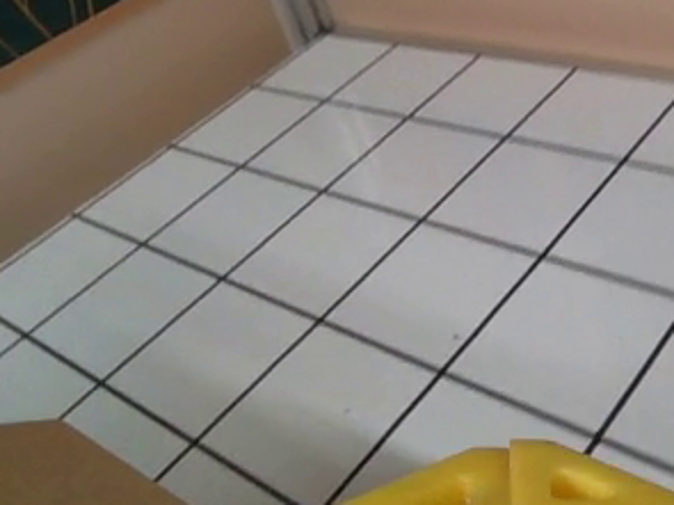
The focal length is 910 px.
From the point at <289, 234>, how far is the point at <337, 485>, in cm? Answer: About 22.7 cm
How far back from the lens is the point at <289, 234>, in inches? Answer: About 25.6 in
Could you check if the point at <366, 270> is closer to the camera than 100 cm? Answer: Yes
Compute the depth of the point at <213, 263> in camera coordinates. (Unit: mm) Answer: About 655 mm
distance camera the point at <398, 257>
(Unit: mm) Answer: About 587 mm
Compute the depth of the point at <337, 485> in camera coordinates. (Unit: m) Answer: About 0.466 m
